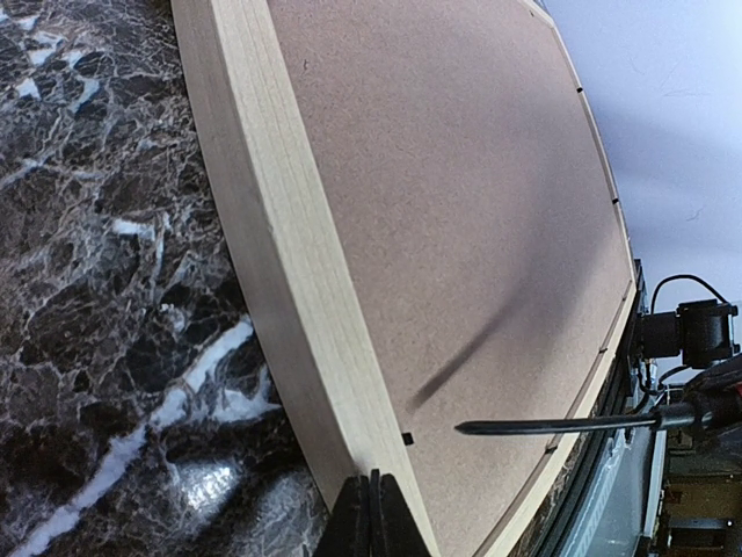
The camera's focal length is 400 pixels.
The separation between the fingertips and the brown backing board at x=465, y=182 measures 12.6 cm.
